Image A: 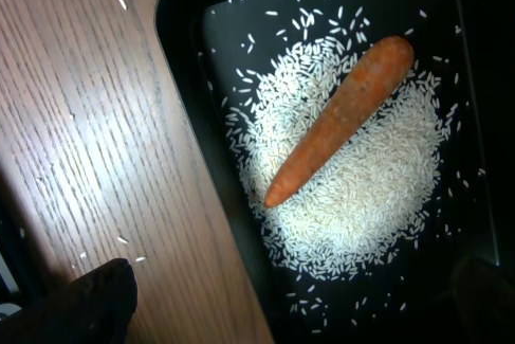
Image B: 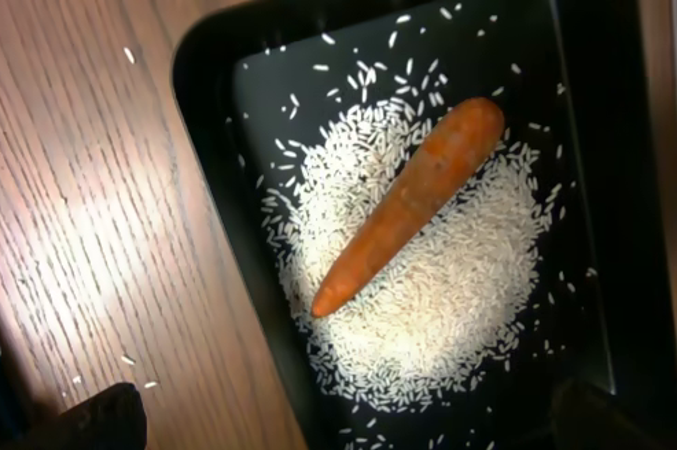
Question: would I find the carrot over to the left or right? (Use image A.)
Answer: right

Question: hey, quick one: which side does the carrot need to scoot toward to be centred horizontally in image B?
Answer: left

